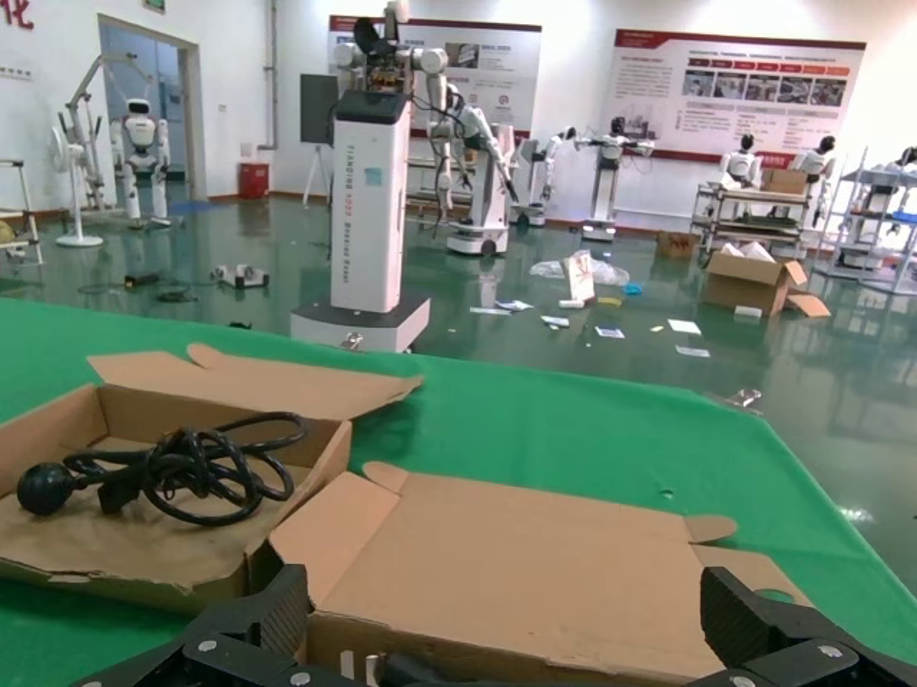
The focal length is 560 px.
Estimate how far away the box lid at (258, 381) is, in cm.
57.8
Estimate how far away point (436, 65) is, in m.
2.513
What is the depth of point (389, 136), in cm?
241.2
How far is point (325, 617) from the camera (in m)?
0.286
